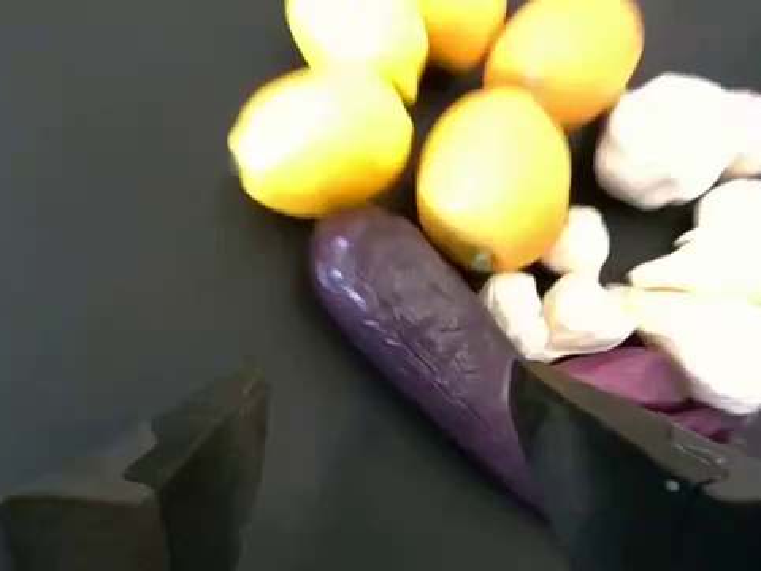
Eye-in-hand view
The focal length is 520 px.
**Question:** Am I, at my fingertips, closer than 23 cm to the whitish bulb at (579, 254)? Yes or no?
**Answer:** yes

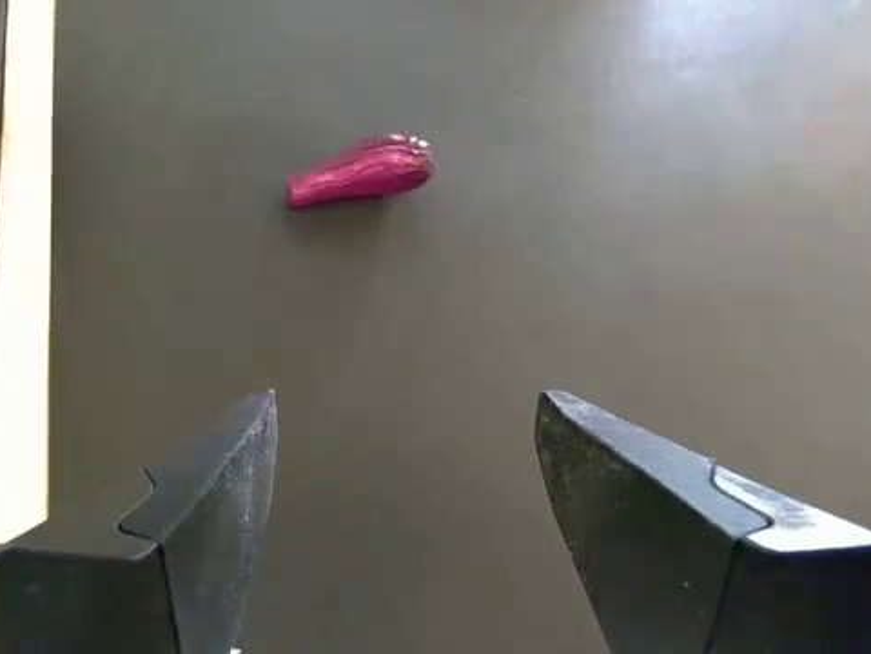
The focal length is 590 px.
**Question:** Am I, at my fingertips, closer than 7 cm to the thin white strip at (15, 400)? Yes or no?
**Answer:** no

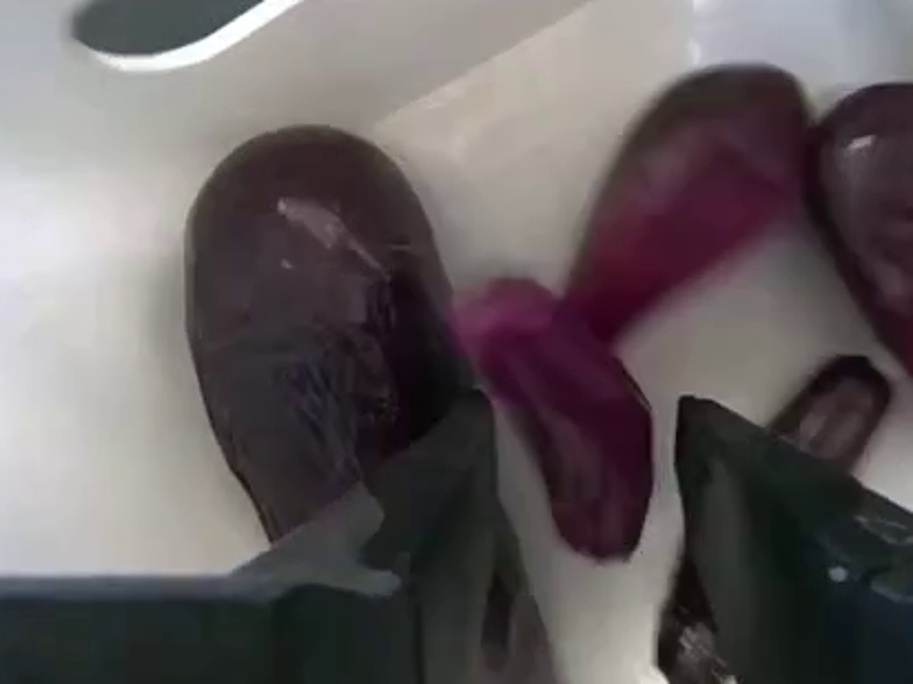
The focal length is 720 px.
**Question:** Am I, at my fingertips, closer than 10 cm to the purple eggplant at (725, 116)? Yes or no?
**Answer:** yes

